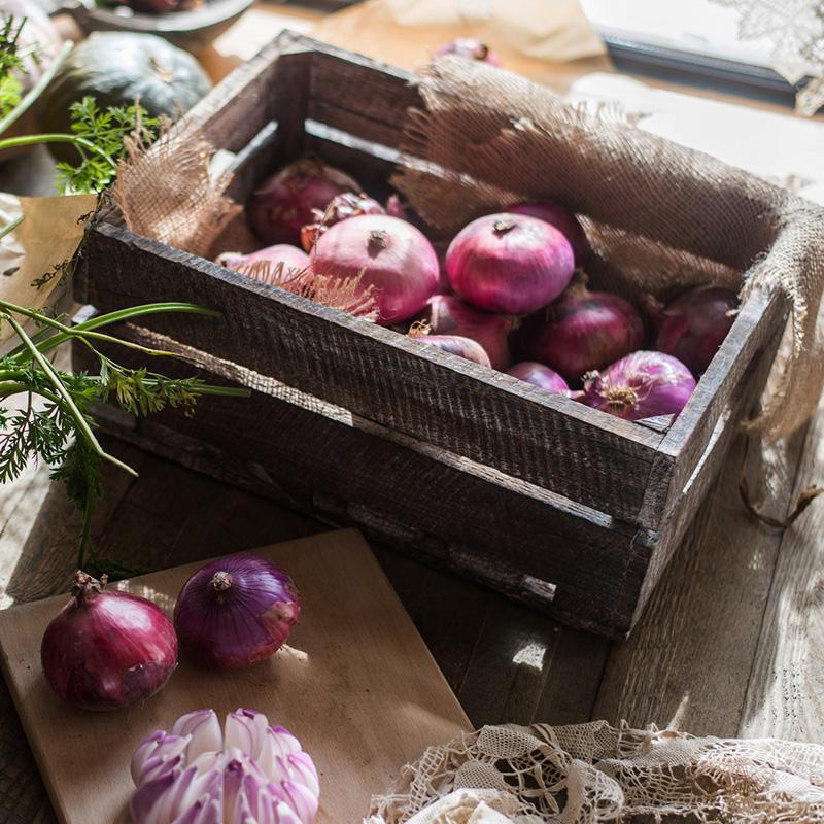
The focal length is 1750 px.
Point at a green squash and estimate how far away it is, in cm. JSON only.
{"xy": [123, 79], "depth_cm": 137.9}
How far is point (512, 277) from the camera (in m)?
1.16
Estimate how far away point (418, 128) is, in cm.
129.4
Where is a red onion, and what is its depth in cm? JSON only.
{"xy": [107, 647], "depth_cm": 99.8}
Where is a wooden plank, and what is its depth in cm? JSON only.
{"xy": [382, 376], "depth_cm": 105.5}
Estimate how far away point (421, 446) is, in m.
1.09
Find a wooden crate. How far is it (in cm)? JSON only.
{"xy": [406, 393], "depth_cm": 105.5}
